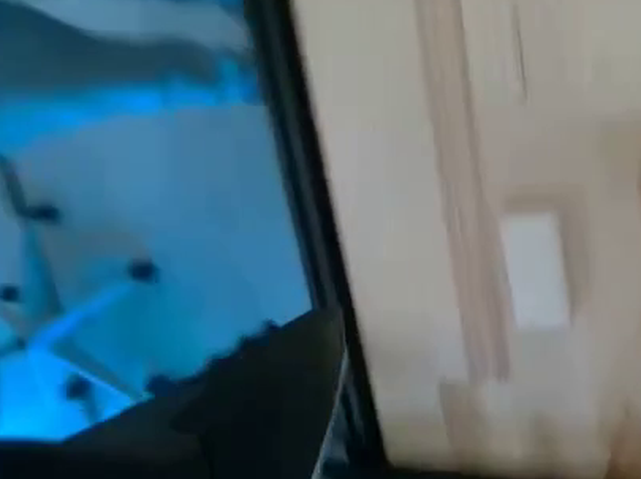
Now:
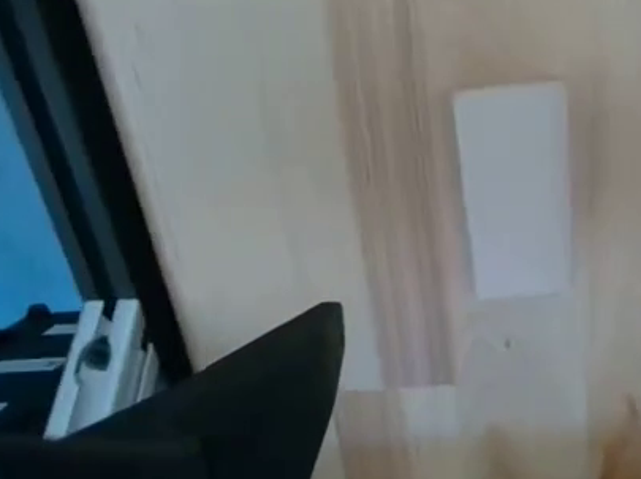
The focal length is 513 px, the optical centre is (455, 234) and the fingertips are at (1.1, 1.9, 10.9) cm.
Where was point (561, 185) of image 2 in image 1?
[564, 263]
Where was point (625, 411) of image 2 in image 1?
[622, 413]
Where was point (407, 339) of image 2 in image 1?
[482, 354]
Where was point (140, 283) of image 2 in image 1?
[341, 304]
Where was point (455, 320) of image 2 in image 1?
[510, 343]
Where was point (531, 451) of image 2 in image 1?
[562, 432]
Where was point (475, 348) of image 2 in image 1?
[521, 361]
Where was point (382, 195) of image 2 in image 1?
[467, 268]
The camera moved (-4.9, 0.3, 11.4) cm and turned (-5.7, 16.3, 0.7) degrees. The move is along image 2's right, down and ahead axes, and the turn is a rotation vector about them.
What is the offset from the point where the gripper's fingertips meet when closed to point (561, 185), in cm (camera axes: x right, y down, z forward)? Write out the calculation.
Match in image 1: (564, 263)
Lens distortion: small
Corrected for the turn = (564, 263) rotated by (5.7, -16.3, -0.7) degrees = (416, 211)
Shift in x = 416 - 561 = -145 px
Pixels from centre = 416 - 455 = -39 px
Depth = (focal length · move right - pixels from centre · move ahead) / shift = (513 · (-4.9) - (-39) · 11.4) / (-145) = (-2513.7 - (-444.6)) / (-145) = -2069.1 / (-145) = 14.3 cm
Right of the camera = (x - centre x) · depth / focal length = (561 - 455) · 14.3 / 513 = 3.0 cm
Down from the camera = (y - centre y) · depth / focal length = (185 - 234) · 14.3 / 513 = -1.4 cm
Offset = (right, down, depth) - fingertips = (3.0, -1.4, 14.3) - (1.1, 1.9, 10.9) = (1.9, -3.3, 3.4) cm
Between the fingers? no
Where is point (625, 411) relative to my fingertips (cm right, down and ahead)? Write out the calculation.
Match in image 1: (622, 413)
Lens distortion: small
Corrected for the turn = (622, 413) rotated by (5.7, -16.3, -0.7) degrees = (470, 349)
Shift in x = 470 - 625 = -155 px
Pixels from centre = 470 - 455 = 15 px
Depth = (focal length · move right - pixels from centre · move ahead) / shift = (513 · (-4.9) - 15 · 11.4) / (-155) = (-2513.7 - 171) / (-155) = -2684.7 / (-155) = 17.3 cm
Right of the camera = (x - centre x) · depth / focal length = (625 - 455) · 17.3 / 513 = 5.7 cm
Down from the camera = (y - centre y) · depth / focal length = (411 - 234) · 17.3 / 513 = 6.0 cm
Offset = (right, down, depth) - fingertips = (5.7, 6.0, 17.3) - (1.1, 1.9, 10.9) = (4.6, 4.1, 6.4) cm
Between the fingers? no
